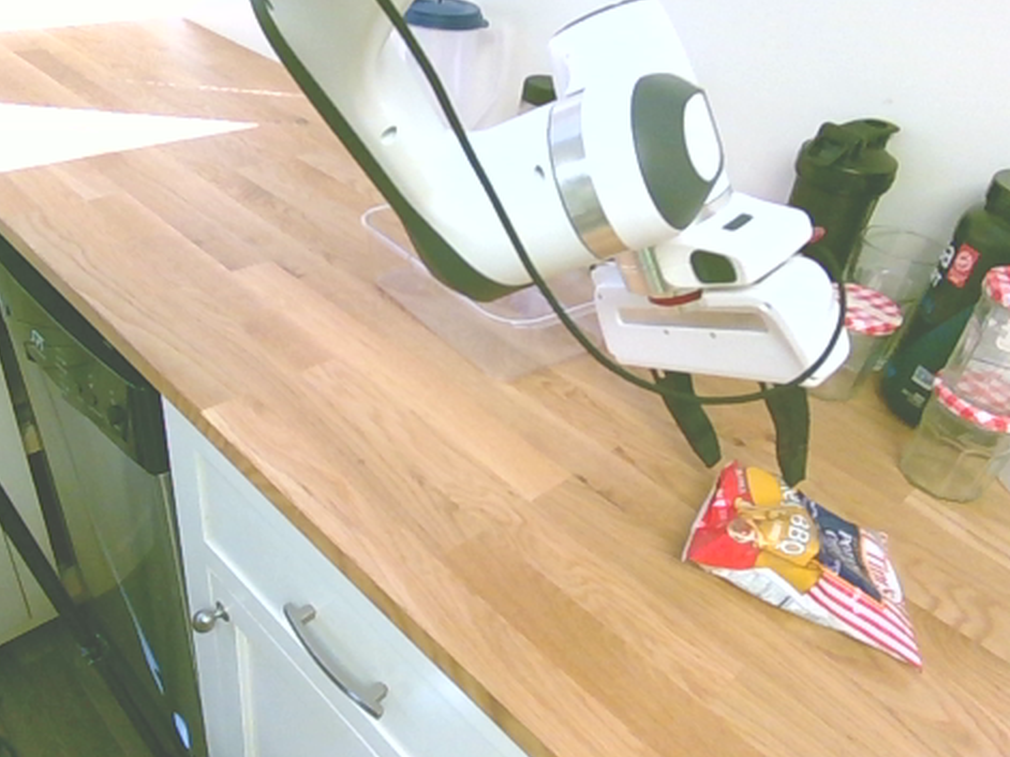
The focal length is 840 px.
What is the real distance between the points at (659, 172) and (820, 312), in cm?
15.6
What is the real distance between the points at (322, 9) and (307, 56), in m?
0.035
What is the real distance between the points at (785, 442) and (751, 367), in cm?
6.5
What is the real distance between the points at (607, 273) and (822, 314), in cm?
18.0
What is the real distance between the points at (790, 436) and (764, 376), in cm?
5.3
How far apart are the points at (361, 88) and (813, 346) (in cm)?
30.8
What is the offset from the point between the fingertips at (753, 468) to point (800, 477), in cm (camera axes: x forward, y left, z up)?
-4.7, -1.6, -0.3
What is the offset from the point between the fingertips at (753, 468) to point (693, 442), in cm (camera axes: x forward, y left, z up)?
2.6, 3.8, 1.9
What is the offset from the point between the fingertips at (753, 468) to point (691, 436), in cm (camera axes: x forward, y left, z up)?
2.4, 4.1, 2.4
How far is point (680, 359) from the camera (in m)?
0.612
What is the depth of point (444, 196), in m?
0.476
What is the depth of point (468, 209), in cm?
47.7
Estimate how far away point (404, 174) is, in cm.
45.1
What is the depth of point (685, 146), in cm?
43.6
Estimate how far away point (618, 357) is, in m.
0.675
